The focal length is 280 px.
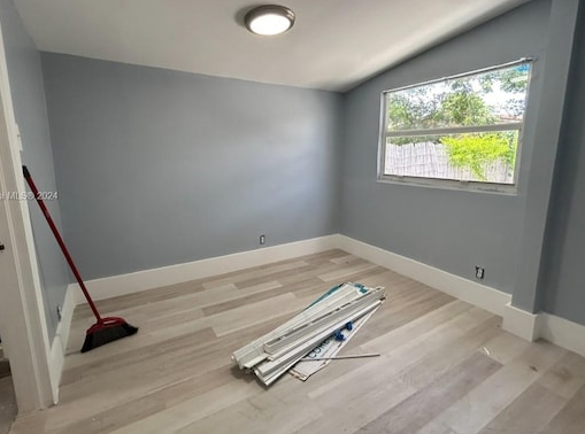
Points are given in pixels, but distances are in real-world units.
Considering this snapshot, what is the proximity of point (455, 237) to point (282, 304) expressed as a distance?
5.80 feet

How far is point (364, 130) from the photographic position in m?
3.56

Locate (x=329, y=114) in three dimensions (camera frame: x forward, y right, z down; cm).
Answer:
(370, 48, -138)

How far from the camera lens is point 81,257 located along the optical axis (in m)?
2.53

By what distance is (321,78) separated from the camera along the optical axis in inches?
126

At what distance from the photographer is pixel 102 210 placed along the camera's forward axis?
2.55 meters

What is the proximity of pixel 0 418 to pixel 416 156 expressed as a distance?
368 cm

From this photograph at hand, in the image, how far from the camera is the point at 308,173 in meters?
3.70

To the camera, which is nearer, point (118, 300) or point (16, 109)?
point (16, 109)

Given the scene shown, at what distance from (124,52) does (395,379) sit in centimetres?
315

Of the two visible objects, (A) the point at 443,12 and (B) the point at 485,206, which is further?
(B) the point at 485,206

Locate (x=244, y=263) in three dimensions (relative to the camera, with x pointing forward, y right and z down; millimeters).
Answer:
(3402, -579, 536)

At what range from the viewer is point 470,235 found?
2.67 meters

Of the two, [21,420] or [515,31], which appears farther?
[515,31]

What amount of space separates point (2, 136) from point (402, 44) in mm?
2975

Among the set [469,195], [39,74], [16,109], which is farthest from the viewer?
[469,195]

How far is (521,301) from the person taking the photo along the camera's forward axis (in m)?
2.25

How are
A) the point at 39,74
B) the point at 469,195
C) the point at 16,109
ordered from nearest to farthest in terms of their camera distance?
1. the point at 16,109
2. the point at 39,74
3. the point at 469,195

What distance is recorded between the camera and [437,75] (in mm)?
2708

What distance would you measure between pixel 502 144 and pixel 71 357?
364cm

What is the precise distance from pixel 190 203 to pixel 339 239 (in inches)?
85.7

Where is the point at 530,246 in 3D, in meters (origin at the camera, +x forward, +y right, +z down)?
(2.16, 1.74, 0.20)

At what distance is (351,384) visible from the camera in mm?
1798
